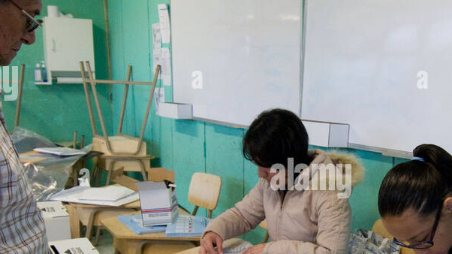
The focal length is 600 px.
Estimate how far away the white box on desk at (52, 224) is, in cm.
279.1
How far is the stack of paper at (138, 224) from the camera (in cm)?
277.3
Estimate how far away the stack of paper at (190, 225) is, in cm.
282.0
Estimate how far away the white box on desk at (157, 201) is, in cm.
281.7
